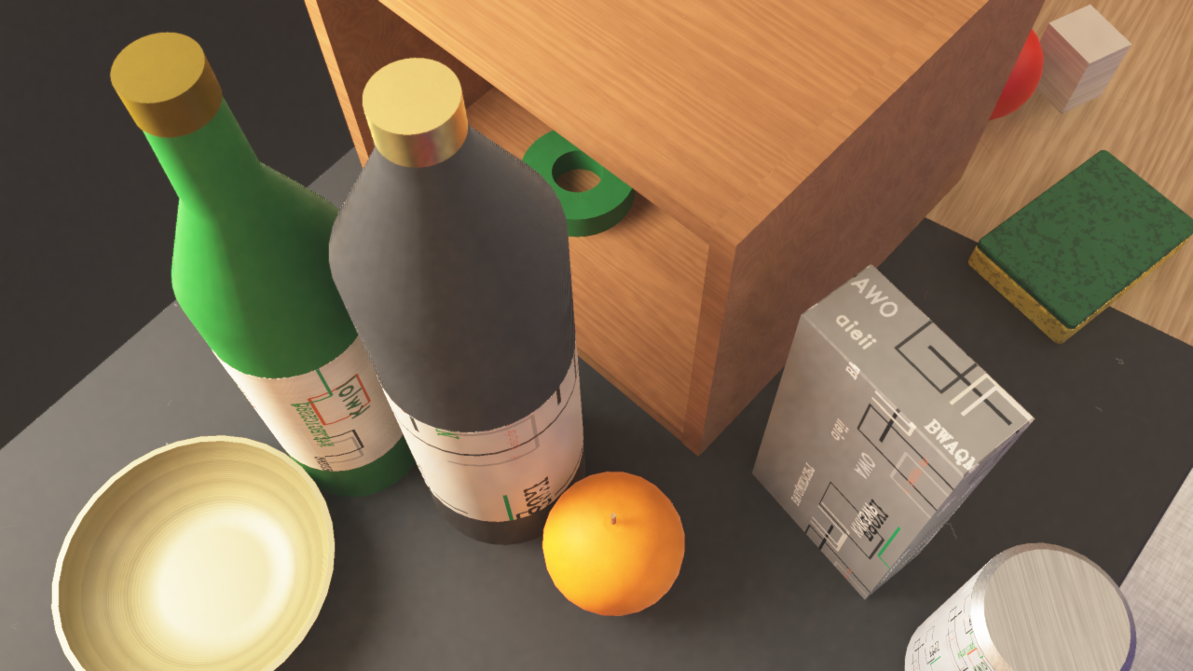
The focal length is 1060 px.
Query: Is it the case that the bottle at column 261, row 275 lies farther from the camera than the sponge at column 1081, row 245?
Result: Nope
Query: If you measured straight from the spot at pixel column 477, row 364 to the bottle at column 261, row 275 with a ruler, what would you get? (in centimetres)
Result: Roughly 9.5 centimetres
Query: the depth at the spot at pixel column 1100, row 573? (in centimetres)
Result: Roughly 43.7 centimetres
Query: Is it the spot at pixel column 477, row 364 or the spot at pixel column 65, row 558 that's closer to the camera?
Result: The spot at pixel column 477, row 364
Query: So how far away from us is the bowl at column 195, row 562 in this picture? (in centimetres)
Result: Roughly 56.7 centimetres
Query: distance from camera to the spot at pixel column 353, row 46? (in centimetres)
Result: Roughly 58.2 centimetres
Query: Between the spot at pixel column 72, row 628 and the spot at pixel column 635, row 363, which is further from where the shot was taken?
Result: The spot at pixel column 635, row 363
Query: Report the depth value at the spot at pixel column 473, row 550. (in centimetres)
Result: Roughly 57.2 centimetres
